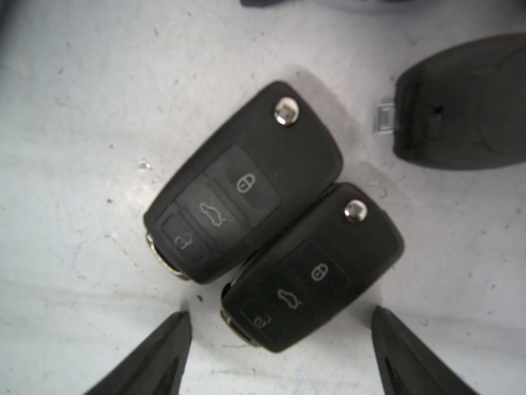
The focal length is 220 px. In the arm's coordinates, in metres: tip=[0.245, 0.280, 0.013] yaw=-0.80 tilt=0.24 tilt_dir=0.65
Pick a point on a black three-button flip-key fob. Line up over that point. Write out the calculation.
Black three-button flip-key fob: at (310, 270)
Spot straight below the gripper: (280, 323)
Error right in the image ≈ 0.009 m
Error up in the image ≈ 0.034 m
Image right, in the arm's axes = (cos(yaw), sin(yaw)) = (cos(-0.80), sin(-0.80)) = (0.697, -0.717)
Image up, in the arm's axes = (-sin(yaw), cos(yaw)) = (0.717, 0.697)
Move = error right * image right + error up * image up = 0.009 * (0.697, -0.717) + 0.034 * (0.717, 0.697) = (0.031, 0.017) m
New position = tip + move = (0.245, 0.280) + (0.031, 0.017) = (0.276, 0.297) m
Distance to move = sqrt(0.031^2 + 0.017^2) = 0.035 m
Lined up before the move (within 0.02 m)? 0.035 >= 0.02, so no
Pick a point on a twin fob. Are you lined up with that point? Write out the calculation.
Twin fob: at (242, 184)
Spot straight below the gripper: (280, 323)
Error right in the image ≈ -0.012 m
Error up in the image ≈ 0.061 m
Image right, in the arm's axes = (cos(yaw), sin(yaw)) = (cos(-0.80), sin(-0.80)) = (0.697, -0.717)
Image up, in the arm's axes = (-sin(yaw), cos(yaw)) = (0.717, 0.697)
Move = error right * image right + error up * image up = -0.012 * (0.697, -0.717) + 0.061 * (0.717, 0.697) = (0.035, 0.051) m
New position = tip + move = (0.245, 0.280) + (0.035, 0.051) = (0.280, 0.331) m
Distance to move = sqrt(0.035^2 + 0.051^2) = 0.062 m
Lined up (within 0.02 m)? 0.062 >= 0.02, so no
